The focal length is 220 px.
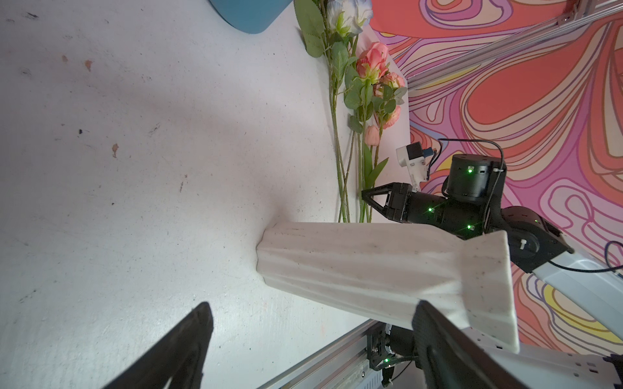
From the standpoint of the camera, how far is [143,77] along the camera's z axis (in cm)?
19.8

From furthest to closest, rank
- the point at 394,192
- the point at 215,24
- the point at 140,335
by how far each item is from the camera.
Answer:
the point at 394,192
the point at 215,24
the point at 140,335

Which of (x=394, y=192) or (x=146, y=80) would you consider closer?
(x=146, y=80)

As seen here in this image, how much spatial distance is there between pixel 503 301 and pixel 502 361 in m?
0.396

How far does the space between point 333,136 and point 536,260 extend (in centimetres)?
35.5

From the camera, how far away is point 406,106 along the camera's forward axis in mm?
786

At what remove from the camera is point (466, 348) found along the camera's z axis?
68 mm

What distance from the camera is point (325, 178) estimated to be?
1.290ft

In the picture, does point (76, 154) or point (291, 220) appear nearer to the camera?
point (76, 154)

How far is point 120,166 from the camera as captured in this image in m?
0.181

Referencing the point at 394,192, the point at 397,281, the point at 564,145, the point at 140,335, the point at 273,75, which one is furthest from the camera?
the point at 564,145

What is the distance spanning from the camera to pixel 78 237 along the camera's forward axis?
16.0 centimetres

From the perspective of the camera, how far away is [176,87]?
0.717 ft

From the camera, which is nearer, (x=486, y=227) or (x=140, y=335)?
(x=140, y=335)

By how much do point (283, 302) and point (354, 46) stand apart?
1.610 feet

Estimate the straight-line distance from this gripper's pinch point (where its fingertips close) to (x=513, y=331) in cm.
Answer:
11.8

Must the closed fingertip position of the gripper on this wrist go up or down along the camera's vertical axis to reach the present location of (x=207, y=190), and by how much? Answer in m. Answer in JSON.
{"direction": "up", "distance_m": 0.051}

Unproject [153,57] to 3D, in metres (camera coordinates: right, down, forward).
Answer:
(-0.151, -0.119, 0.206)

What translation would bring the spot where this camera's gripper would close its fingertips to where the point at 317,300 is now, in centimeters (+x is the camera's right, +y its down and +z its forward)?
(0.4, 5.2, 12.4)

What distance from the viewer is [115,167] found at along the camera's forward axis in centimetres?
17.9

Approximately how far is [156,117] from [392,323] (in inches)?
10.46

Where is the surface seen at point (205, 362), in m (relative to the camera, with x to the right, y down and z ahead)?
(-0.107, 0.161, 0.217)

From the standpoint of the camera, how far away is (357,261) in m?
0.180

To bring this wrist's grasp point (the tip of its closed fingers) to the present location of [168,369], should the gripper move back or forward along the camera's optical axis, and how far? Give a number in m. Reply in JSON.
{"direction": "back", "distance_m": 0.028}

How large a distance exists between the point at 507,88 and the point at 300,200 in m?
0.766

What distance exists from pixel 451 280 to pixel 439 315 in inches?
2.80

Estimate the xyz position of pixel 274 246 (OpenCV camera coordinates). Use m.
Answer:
(-0.044, 0.059, 0.251)
